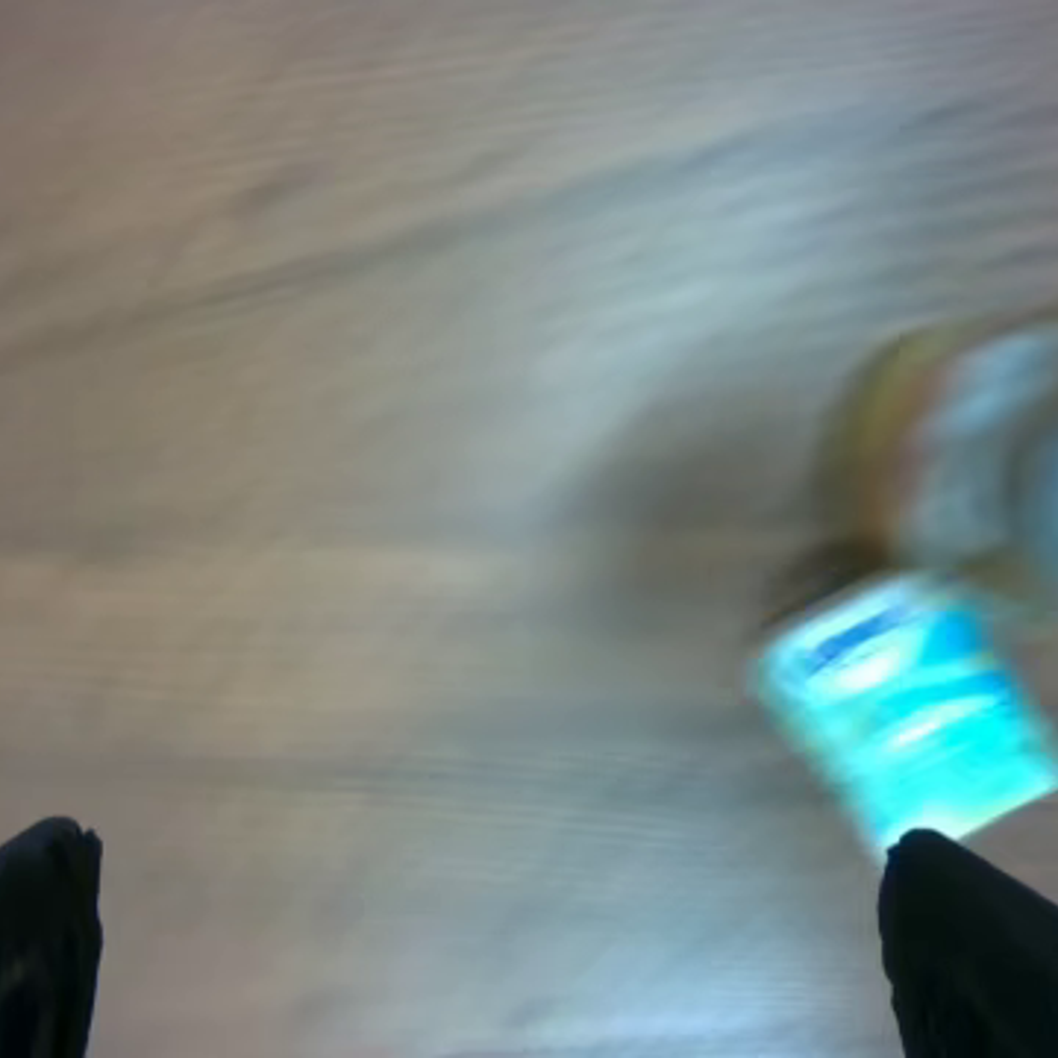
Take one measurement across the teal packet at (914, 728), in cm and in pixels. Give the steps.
Actual size: about 7.5 cm
Edge pixels: (829, 601), (980, 825)
Size in the image = sqrt((980 - 829)^2 + (825 - 601)^2) = 270 px
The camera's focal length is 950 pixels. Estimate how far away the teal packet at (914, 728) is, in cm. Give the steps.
Distance from the camera = focal length * actual size / size in the image = 950 * 7.5 / 270 = 26.4 cm
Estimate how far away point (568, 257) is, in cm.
28.9
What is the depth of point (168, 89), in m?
0.307
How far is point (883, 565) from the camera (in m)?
0.281
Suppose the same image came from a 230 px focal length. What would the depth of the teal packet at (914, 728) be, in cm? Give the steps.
Distance from the camera = focal length * actual size / size in the image = 230 * 7.5 / 270 = 6.4 cm
